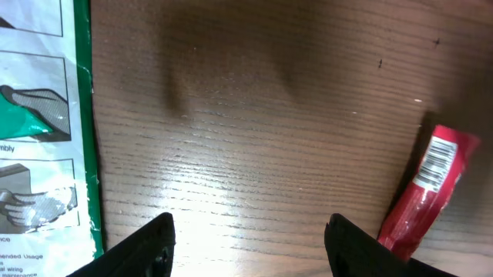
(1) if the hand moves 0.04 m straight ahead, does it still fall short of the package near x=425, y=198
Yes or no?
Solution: Yes.
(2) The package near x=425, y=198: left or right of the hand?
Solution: Right.
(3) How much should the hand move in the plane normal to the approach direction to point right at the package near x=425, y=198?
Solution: Right by 0.120 m, down by 0.037 m.
